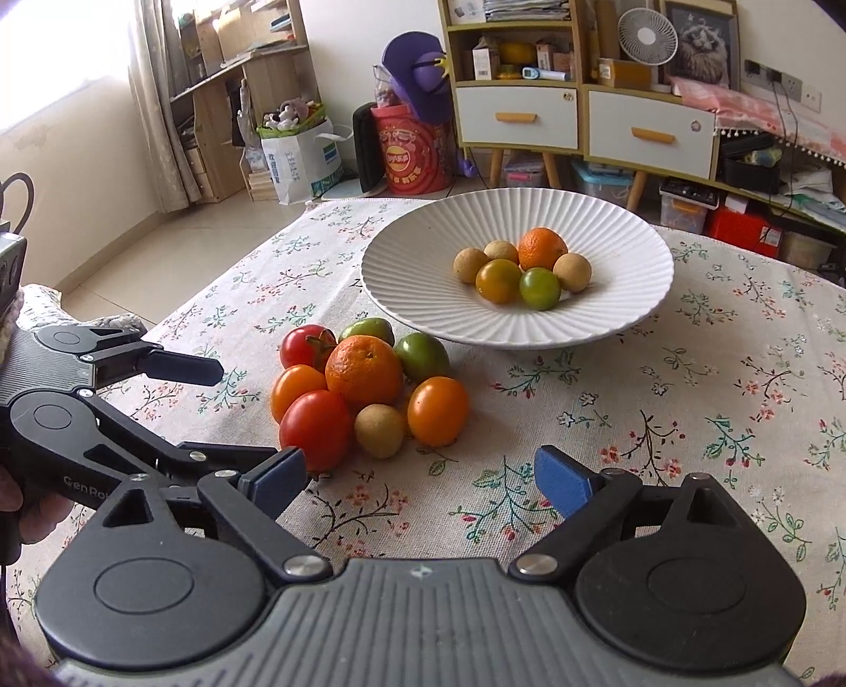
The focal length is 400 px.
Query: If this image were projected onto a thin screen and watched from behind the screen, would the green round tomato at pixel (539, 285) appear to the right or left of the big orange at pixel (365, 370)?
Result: left
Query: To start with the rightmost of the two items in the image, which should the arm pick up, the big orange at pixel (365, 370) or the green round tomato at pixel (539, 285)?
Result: the green round tomato
